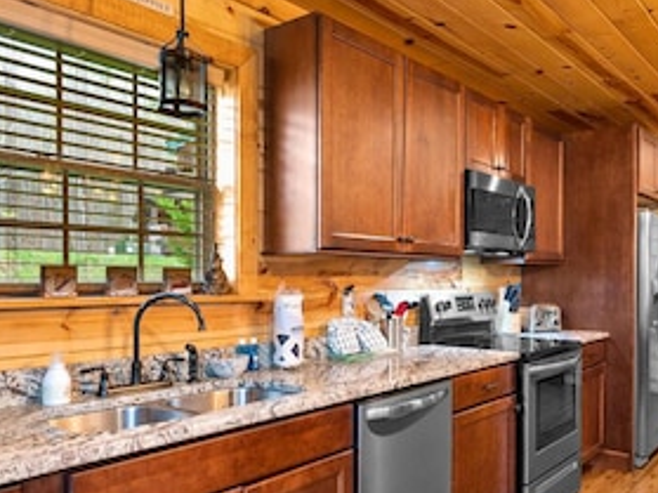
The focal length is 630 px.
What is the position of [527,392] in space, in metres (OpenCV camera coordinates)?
(1.01, 0.73, 3.00)

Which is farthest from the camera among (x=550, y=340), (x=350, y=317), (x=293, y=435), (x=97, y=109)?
(x=550, y=340)

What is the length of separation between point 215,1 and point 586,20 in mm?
1630

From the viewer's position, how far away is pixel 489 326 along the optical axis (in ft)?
12.7

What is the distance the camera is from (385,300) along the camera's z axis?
3.31 meters

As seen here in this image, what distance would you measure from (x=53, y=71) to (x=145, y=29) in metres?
0.35

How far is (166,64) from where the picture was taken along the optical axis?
2134 mm

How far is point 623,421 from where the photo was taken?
158 inches

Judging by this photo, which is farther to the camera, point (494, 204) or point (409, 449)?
point (494, 204)

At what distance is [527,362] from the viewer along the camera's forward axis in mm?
3029

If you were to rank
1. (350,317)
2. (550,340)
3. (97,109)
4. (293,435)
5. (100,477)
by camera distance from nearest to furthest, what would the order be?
1. (100,477)
2. (293,435)
3. (97,109)
4. (350,317)
5. (550,340)

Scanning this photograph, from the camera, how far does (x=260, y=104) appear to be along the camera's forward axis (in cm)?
272

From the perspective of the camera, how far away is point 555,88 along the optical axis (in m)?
3.80

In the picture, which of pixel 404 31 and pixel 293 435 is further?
pixel 404 31

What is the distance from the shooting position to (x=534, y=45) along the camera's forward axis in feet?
10.3

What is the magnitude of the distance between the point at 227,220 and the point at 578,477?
2559 mm

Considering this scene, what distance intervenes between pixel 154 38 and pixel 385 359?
1.61 meters

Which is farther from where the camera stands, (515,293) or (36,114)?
(515,293)

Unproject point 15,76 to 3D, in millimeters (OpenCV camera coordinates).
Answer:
(-952, -524, 2119)

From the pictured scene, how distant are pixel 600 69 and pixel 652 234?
140 centimetres

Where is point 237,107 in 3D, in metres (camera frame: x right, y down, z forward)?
(-0.35, -0.56, 2.62)

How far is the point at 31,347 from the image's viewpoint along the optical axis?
2038 mm

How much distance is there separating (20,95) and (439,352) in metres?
2.04
